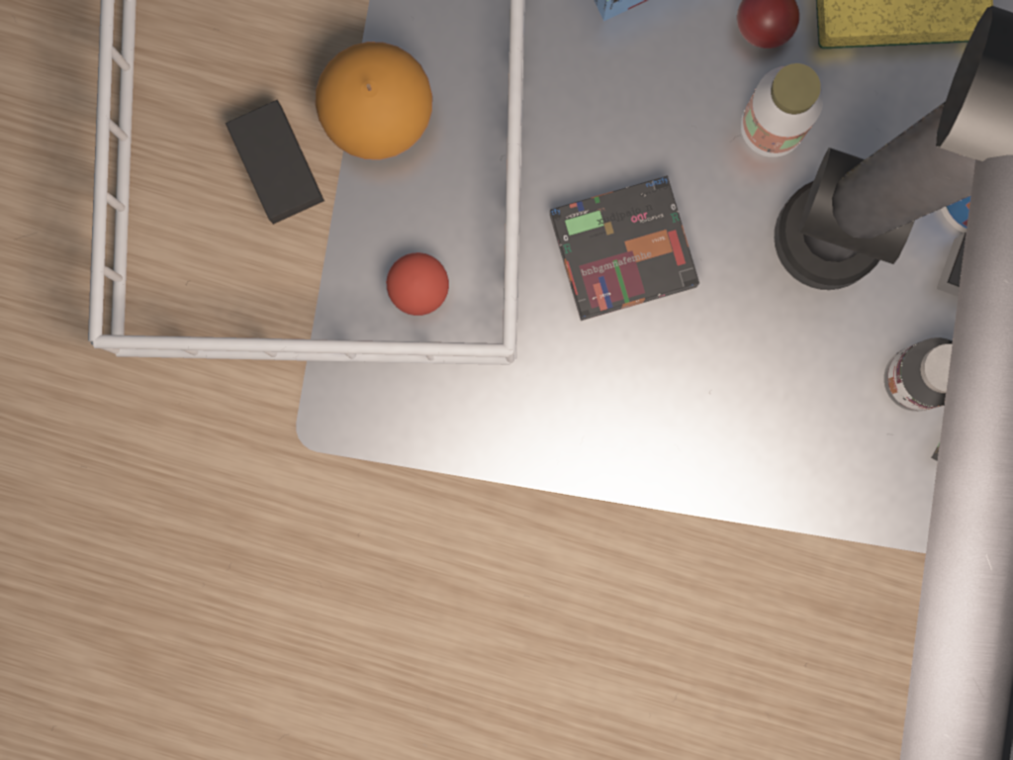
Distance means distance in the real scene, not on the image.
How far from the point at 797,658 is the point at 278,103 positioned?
51.6 cm

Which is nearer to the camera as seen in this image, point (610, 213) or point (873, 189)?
point (873, 189)

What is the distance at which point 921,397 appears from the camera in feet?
4.14

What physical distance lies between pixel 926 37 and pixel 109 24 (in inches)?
21.58

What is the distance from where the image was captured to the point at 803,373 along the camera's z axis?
4.397 ft

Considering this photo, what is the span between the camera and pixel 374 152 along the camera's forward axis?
1.31 metres

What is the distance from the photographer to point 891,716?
4.348 ft

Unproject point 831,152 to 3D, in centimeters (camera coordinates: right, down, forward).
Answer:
(19.8, -13.8, 119.2)

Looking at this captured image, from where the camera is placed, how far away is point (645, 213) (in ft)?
4.33

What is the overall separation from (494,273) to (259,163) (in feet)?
0.58

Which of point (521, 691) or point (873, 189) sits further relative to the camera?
point (521, 691)

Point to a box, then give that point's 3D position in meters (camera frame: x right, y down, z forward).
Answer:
(624,247), at (0.080, -0.089, 1.320)

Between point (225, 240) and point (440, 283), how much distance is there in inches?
6.25

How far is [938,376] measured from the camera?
123.5cm

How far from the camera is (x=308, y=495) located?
1340mm

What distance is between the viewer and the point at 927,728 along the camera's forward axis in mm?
770

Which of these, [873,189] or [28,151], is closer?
[873,189]

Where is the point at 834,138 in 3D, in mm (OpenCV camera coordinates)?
(226, -167, 1351)
